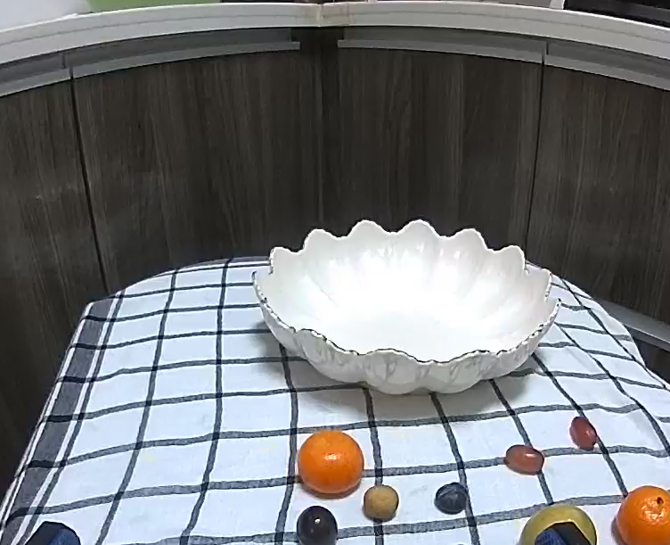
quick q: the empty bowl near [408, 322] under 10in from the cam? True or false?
False

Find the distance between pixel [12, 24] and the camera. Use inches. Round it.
36in

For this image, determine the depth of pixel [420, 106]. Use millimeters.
808mm

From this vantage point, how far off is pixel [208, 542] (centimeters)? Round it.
31cm

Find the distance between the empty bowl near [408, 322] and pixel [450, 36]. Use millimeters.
443mm

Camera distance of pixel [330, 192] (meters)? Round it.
0.98m

